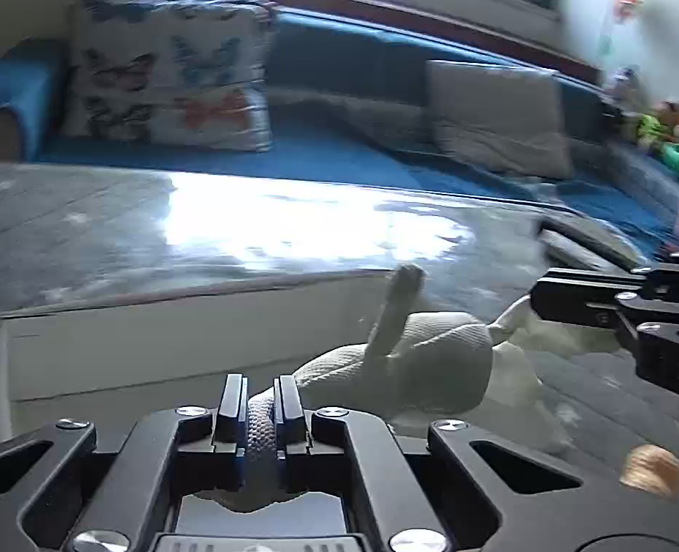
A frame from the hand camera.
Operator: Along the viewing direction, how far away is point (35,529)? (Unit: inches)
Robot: about 2.5 inches
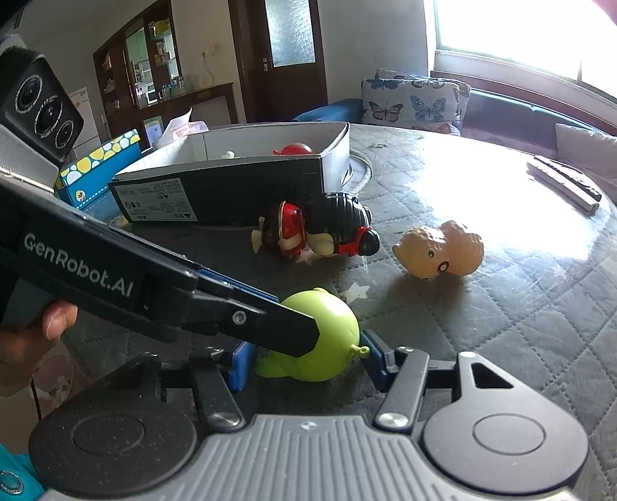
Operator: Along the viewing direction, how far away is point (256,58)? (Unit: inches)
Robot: about 85.8 inches
